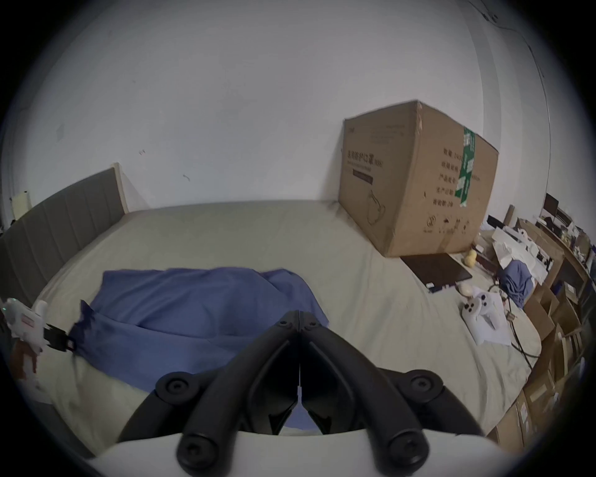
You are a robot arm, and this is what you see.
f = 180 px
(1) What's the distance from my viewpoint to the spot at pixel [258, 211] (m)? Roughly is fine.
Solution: 0.84
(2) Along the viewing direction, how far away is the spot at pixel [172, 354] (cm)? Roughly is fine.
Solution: 22
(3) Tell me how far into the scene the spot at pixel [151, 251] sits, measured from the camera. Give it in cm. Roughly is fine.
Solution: 50
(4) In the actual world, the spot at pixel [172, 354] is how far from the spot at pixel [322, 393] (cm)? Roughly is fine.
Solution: 32
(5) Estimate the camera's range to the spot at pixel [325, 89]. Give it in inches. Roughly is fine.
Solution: 29
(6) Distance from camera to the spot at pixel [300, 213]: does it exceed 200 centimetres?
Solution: no
